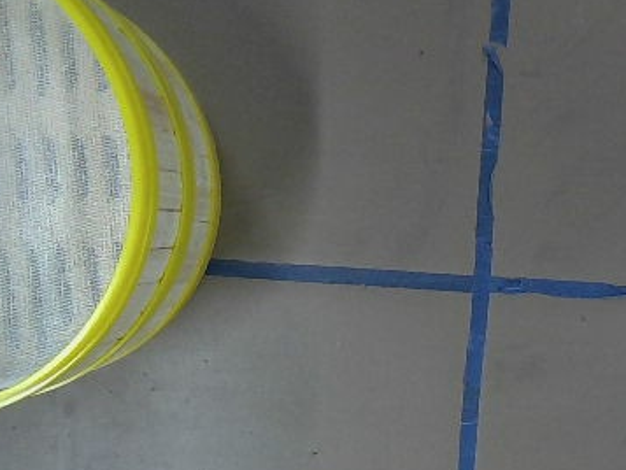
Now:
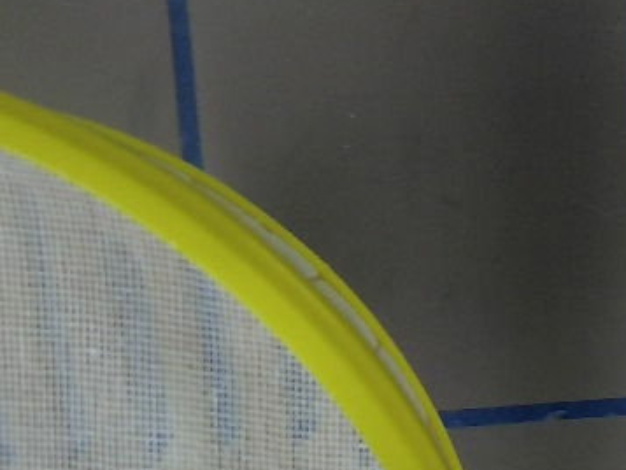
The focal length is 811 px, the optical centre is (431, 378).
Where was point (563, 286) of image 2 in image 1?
out of view
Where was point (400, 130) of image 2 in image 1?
out of view
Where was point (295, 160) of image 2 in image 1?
[589, 40]
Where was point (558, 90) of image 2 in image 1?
out of view
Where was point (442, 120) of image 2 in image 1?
out of view
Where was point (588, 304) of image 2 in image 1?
out of view
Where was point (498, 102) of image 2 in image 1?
out of view
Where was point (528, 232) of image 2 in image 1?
out of view
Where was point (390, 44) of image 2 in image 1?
out of view
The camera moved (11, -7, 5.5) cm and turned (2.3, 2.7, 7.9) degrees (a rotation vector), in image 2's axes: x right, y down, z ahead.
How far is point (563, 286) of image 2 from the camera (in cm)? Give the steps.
Match in image 1: out of view, so can't triangulate
Depth ≈ 43.1 cm
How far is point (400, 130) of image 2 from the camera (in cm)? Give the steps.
Match in image 1: out of view, so can't triangulate
Depth ≈ 41.3 cm
